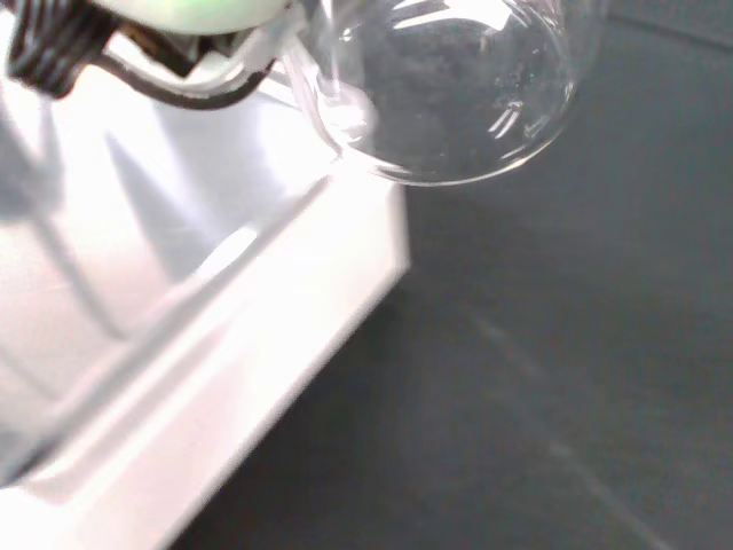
For this image, determine the depth of the spot at (567, 494). Use cm. Leave out the unit.
21.6

Which is nearer to us in this shot, the spot at (523, 242) or the spot at (446, 444)?
spot at (446, 444)

Camera-to-spot at (707, 205) range? Use cm. Leave out the unit.
28.5

For this image, determine the depth of the spot at (542, 303). Use cm. Leave out the unit.
26.0

Find out if the spot at (241, 517) is farther than 9 centimetres from the camera
Yes.

Estimate how far from the lens the spot at (549, 392) is. Use cm. Leave out the unit.
23.7

